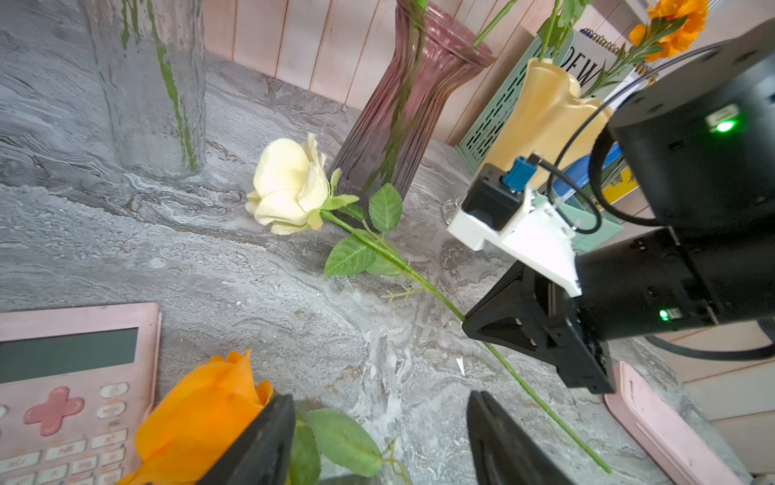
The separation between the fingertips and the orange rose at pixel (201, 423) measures 4.0in.
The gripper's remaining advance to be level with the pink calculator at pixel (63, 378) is 1.7in.
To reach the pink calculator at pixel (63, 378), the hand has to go left.
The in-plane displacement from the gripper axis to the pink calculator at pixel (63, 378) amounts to 7.1in to the left and 1.7in down.
